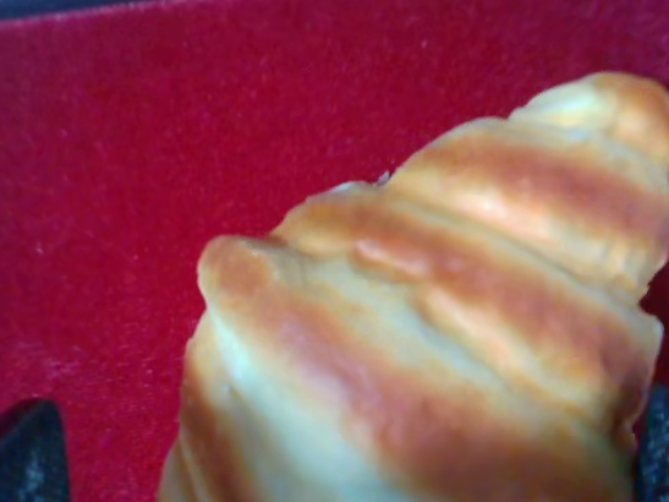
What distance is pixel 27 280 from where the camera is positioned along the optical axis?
6.23 inches

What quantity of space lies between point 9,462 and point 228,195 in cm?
7.5

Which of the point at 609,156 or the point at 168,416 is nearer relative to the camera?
the point at 609,156

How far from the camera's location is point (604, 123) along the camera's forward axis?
12.9 cm

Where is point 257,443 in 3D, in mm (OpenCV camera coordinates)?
(-12, 29, 113)

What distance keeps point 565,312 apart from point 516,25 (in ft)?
0.212

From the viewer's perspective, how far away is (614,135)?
12.8cm

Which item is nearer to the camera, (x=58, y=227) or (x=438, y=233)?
(x=438, y=233)

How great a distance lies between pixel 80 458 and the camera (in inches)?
6.33

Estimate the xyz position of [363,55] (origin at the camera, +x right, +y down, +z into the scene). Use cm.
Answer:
(0.6, -3.9, 15.1)

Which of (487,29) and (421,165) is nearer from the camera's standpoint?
(421,165)

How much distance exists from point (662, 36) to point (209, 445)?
0.379 ft

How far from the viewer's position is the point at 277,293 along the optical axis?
4.46 inches

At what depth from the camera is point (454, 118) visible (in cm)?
15.1

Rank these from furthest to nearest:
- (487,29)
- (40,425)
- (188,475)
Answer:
(487,29) → (188,475) → (40,425)

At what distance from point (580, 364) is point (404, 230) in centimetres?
3.3

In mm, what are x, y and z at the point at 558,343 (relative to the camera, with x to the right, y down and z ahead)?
(33, 14, 112)

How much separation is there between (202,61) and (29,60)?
0.119ft

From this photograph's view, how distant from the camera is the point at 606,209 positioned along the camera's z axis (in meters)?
0.121

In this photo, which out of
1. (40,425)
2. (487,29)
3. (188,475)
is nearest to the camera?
(40,425)

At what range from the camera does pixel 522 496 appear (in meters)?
0.108

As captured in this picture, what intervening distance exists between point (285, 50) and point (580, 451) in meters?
0.093

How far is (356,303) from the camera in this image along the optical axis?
11.1cm
